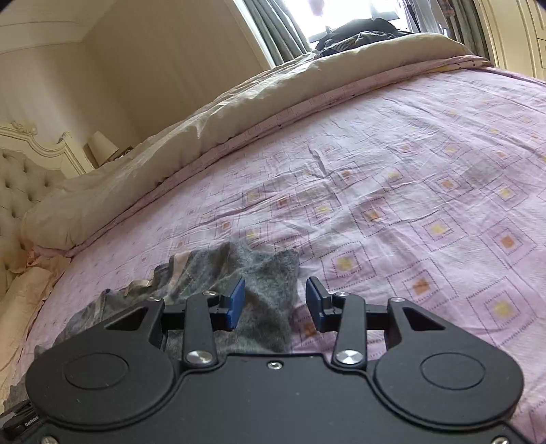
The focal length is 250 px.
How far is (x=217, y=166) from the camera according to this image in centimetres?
55.0

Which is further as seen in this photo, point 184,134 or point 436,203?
point 184,134

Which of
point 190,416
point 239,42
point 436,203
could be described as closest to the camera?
point 190,416

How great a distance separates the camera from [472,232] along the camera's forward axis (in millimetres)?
146

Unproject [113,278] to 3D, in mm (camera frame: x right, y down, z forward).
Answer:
(-284, 97, 372)

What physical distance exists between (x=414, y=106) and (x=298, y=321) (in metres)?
0.38

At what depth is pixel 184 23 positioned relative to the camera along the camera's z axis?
146.4cm

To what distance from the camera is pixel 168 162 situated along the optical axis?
59.3 centimetres

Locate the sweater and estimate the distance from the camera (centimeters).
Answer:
[259, 283], 18.8 centimeters

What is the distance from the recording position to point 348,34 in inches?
28.98

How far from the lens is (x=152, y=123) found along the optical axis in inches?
83.75

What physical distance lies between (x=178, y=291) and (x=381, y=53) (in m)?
0.65

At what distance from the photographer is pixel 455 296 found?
122mm

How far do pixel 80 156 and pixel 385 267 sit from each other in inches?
77.06

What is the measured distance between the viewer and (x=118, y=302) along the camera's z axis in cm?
29.1

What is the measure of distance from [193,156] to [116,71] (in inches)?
86.79

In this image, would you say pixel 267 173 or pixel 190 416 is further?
pixel 267 173

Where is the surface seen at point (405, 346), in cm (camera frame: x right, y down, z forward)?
(3.4, 3.3, 5.6)
